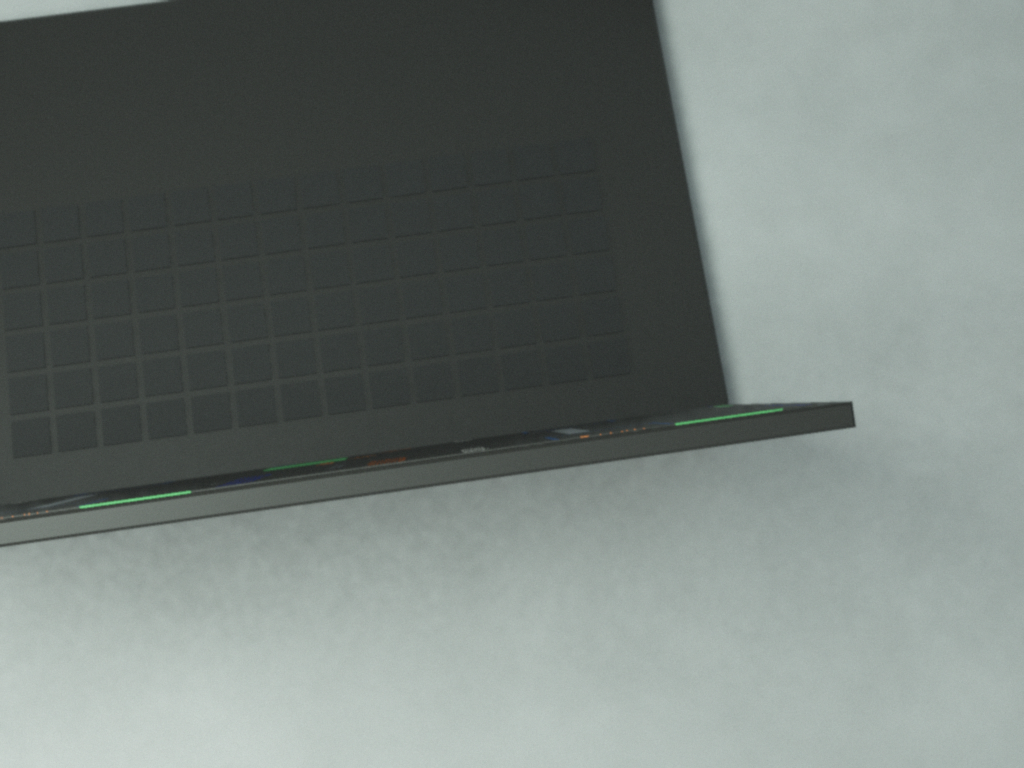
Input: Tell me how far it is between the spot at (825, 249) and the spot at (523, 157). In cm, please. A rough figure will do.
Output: around 14 cm
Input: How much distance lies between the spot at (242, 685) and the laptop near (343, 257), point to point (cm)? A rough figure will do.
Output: around 19 cm
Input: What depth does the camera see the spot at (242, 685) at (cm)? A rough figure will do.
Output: around 69 cm
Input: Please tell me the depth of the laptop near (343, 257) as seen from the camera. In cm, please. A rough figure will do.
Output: around 73 cm
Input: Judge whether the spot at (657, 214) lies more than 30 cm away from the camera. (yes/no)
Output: yes
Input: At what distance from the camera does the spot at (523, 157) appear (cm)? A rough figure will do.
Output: around 75 cm
